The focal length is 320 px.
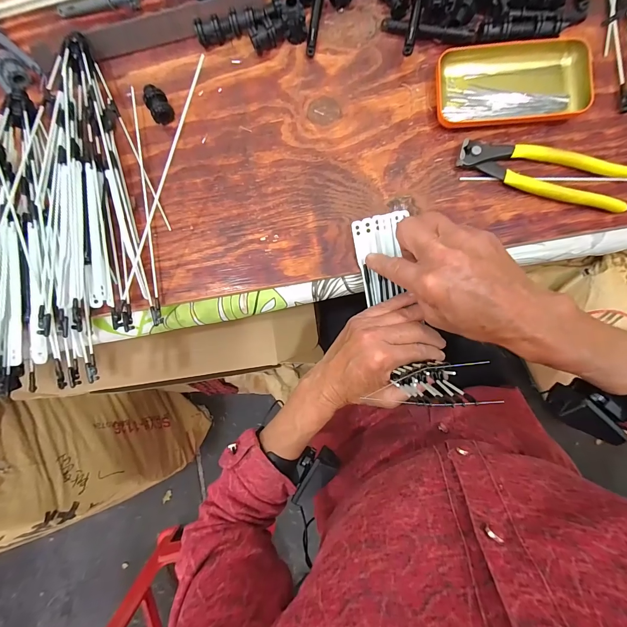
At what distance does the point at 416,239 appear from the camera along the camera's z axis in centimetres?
26.2

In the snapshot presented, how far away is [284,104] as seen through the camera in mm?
359

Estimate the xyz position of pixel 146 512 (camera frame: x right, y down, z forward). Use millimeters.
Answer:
(-592, 705, 1145)

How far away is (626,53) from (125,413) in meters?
1.075

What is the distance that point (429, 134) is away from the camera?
344mm

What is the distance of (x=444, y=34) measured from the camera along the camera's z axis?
341mm

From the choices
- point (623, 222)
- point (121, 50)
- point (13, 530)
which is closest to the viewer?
point (623, 222)

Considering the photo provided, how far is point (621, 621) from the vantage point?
0.483ft

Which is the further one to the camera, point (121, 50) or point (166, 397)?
point (166, 397)

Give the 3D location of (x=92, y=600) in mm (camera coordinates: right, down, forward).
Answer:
(-820, 1066, 1199)

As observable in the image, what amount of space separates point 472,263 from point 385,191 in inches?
5.61

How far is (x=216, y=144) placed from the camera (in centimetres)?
36.3

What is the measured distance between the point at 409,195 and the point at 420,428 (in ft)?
0.893

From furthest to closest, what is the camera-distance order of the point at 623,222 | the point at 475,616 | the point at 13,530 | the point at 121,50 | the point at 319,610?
the point at 13,530 > the point at 121,50 > the point at 623,222 > the point at 319,610 > the point at 475,616

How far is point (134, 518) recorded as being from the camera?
1.154 metres

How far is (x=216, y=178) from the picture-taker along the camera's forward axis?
0.360m

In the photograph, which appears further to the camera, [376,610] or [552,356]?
[552,356]

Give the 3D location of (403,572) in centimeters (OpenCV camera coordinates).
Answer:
(5.3, 15.2, 19.0)

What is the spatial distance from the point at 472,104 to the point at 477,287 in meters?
0.230

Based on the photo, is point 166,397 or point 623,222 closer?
point 623,222

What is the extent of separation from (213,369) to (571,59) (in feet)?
1.802

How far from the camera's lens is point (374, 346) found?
0.988ft

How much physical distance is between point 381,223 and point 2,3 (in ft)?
1.757
